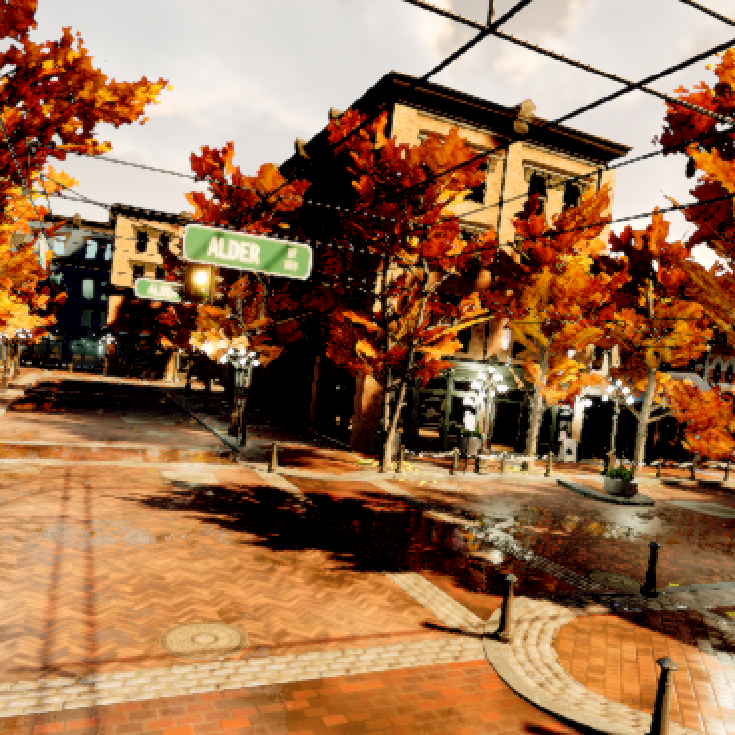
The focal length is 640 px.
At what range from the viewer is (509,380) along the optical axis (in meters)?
26.9

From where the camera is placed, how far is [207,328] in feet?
86.1

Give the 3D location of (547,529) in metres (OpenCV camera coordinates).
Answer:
(4.29, 3.88, 14.93)

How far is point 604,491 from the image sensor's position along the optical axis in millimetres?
20533

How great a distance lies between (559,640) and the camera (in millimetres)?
8428

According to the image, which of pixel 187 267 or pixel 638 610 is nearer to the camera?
pixel 638 610

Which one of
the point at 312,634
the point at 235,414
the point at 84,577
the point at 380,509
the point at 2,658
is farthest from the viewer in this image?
the point at 235,414

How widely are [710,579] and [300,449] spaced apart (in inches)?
563

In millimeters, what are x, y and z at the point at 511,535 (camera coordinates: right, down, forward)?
(3226, 3775, 14019)

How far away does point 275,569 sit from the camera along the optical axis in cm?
1027

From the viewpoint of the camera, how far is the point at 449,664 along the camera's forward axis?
745 cm

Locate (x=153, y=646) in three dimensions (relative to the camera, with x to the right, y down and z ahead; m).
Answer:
(-2.44, 3.21, 7.23)

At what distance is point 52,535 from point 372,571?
5.51 metres

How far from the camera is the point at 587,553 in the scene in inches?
517

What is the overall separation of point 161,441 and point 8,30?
13.1 metres

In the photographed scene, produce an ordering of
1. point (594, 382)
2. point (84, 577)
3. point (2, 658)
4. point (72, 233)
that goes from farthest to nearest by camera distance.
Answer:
point (72, 233) > point (594, 382) > point (84, 577) > point (2, 658)

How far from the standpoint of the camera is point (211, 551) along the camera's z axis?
10.9 metres

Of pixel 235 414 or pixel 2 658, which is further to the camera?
pixel 235 414

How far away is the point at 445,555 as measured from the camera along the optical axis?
12.0 meters

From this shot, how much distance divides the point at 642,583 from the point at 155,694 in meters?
8.81

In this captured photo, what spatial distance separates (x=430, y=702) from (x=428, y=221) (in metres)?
13.4

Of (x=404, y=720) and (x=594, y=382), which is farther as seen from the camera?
(x=594, y=382)

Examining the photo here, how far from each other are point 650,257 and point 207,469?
19.3 m
